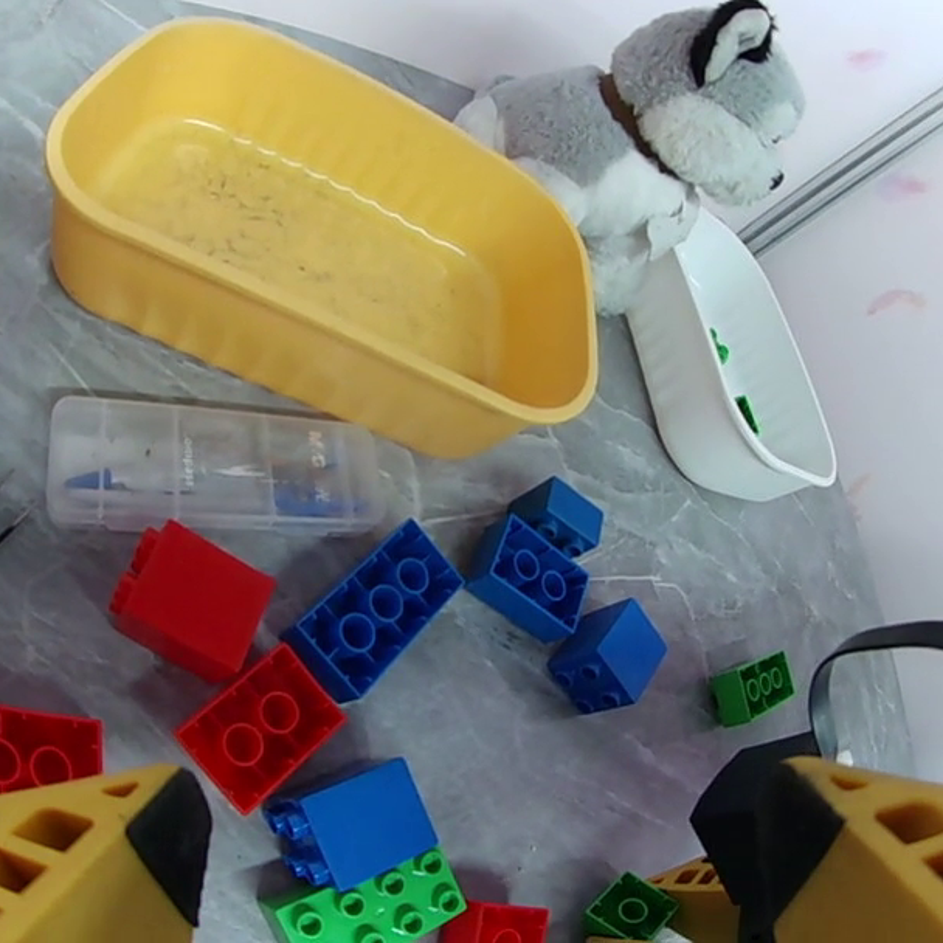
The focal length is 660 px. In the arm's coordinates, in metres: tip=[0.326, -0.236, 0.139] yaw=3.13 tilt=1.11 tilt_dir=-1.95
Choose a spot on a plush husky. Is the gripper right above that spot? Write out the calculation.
Plush husky: pixel (661, 126)
Spot straight below the gripper: (272, 800)
Offset right in the picture ≈ 0.103 m
Offset up in the picture ≈ 0.297 m
Picture right, in the arm's axes = (cos(yaw), sin(yaw)) = (cos(3.13), sin(3.13)) = (-1.000, 0.012)
Picture up, in the arm's axes = (-sin(yaw), cos(yaw)) = (-0.012, -1.000)
Move = offset right * picture right + offset up * picture up = 0.103 * (-1.000, 0.012) + 0.297 * (-0.012, -1.000) = (-0.107, -0.296) m
Target = tip + move = (0.326, -0.236) + (-0.107, -0.296) = (0.219, -0.532) m
Length of the move = sqrt((-0.107)^2 + (-0.296)^2) = 0.315 m
Lined up (within 0.02 m)? 0.315 >= 0.02, so no
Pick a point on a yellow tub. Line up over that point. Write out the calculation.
Yellow tub: pixel (304, 335)
Spot straight below the gripper: (272, 800)
Offset right in the picture ≈ -0.019 m (as if seen from straight overhead; perspective puts the point's pixel right of the landing spot)
Offset up in the picture ≈ 0.143 m
Picture right, in the arm's axes = (cos(yaw), sin(yaw)) = (cos(3.13), sin(3.13)) = (-1.000, 0.012)
Picture up, in the arm's axes = (-sin(yaw), cos(yaw)) = (-0.012, -1.000)
Move = offset right * picture right + offset up * picture up = -0.019 * (-1.000, 0.012) + 0.143 * (-0.012, -1.000) = (0.017, -0.143) m
Target = tip + move = (0.326, -0.236) + (0.017, -0.143) = (0.343, -0.379) m
Length of the move = sqrt(0.017^2 + (-0.143)^2) = 0.144 m
Lined up before moving (within 0.02 m)? 0.144 >= 0.02, so no
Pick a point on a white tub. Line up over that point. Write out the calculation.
White tub: pixel (692, 390)
Spot straight below the gripper: (272, 800)
Offset right in the picture ≈ 0.215 m
Offset up in the picture ≈ 0.235 m
Picture right, in the arm's axes = (cos(yaw), sin(yaw)) = (cos(3.13), sin(3.13)) = (-1.000, 0.012)
Picture up, in the arm's axes = (-sin(yaw), cos(yaw)) = (-0.012, -1.000)
Move = offset right * picture right + offset up * picture up = 0.215 * (-1.000, 0.012) + 0.235 * (-0.012, -1.000) = (-0.218, -0.232) m
Target = tip + move = (0.326, -0.236) + (-0.218, -0.232) = (0.108, -0.468) m
Length of the move = sqrt((-0.218)^2 + (-0.232)^2) = 0.318 m
Lined up before moving (within 0.02 m)? 0.318 >= 0.02, so no
